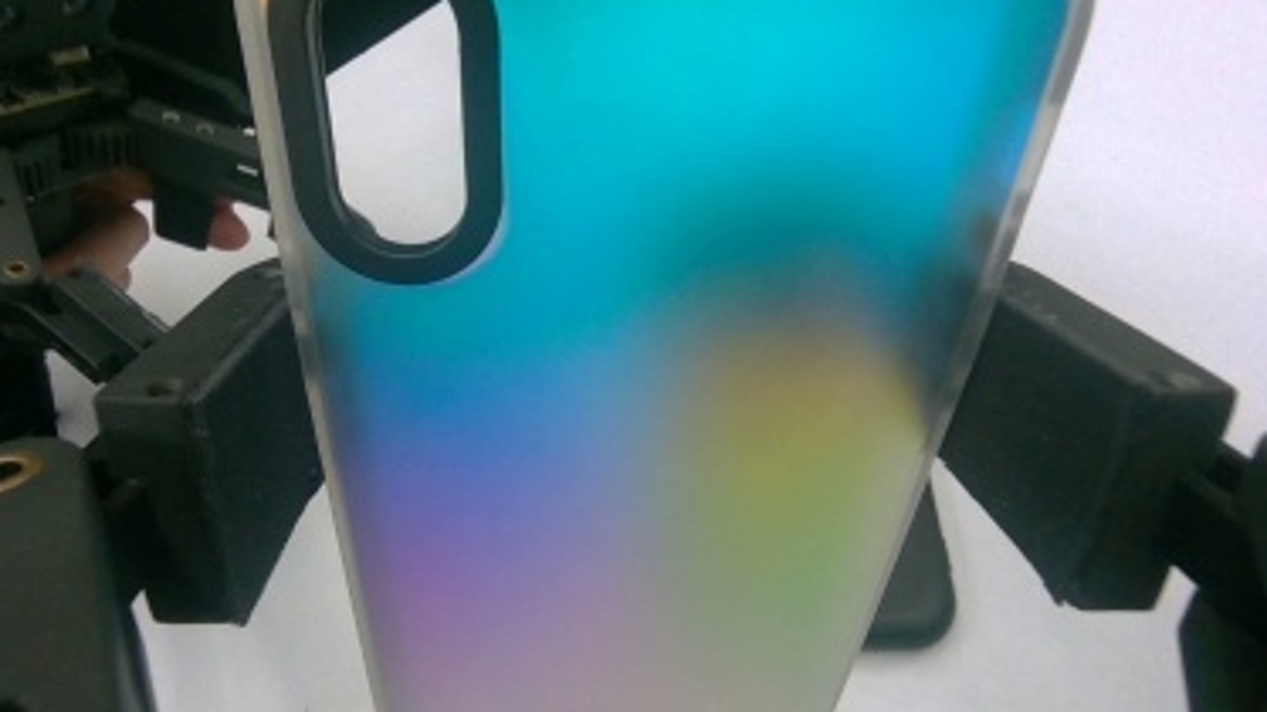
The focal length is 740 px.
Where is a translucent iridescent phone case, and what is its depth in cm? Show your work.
Position in the image: (635, 378)
Edges: (296, 305), (987, 305)
Size in the image = 987 − 296 = 691 px
Actual size ≈ 6.8 cm
Distance from the camera = focal length × actual size ÷ size in the image = 740 × 6.8 ÷ 691 = 7.3 cm
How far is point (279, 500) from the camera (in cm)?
8.0
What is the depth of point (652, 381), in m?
0.075
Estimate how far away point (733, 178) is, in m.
0.065
